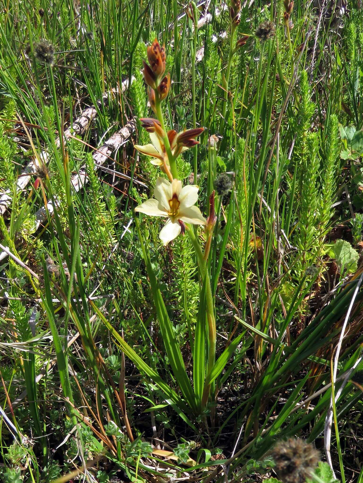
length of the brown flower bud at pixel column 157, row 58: 0.02 m
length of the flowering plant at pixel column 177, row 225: 0.23 m
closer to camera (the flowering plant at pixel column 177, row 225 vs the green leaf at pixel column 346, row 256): the flowering plant
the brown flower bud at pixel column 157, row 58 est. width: 0.01 m
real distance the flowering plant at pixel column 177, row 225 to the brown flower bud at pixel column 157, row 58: 0.10 m
